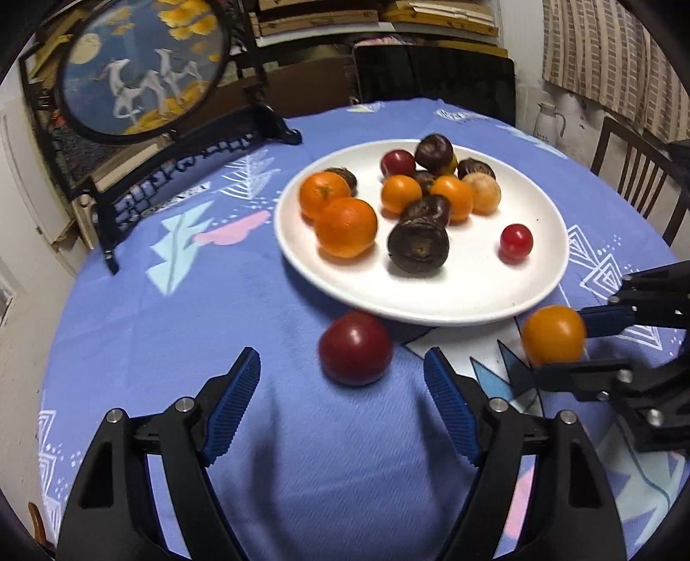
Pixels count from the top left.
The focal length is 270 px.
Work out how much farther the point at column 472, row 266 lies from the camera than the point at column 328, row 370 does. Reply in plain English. 4.9 cm farther.
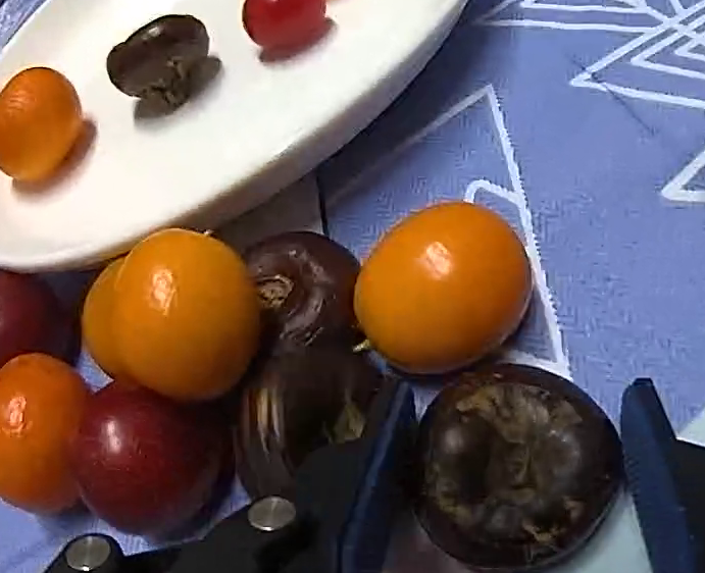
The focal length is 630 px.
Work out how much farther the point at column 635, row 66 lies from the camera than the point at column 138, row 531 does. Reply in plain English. 4.1 cm farther.
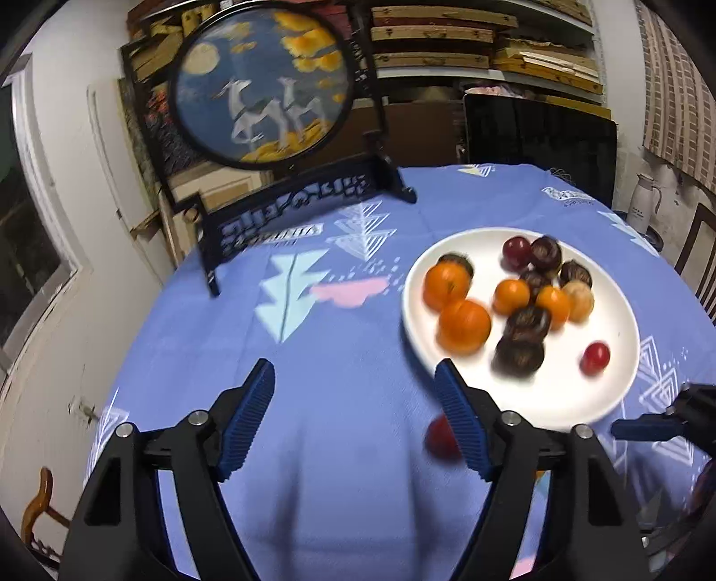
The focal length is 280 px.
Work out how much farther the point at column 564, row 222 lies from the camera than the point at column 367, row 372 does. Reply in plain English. 12.0 cm farther.
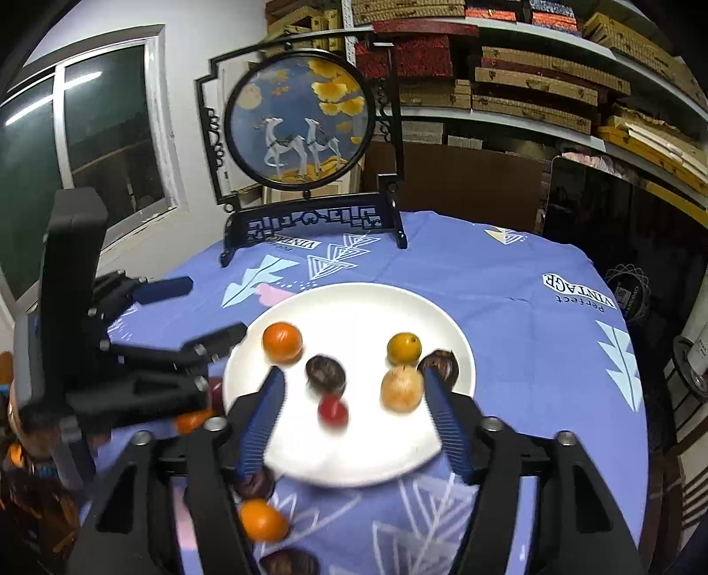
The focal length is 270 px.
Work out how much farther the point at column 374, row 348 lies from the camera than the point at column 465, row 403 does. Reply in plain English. 22.1 cm farther.
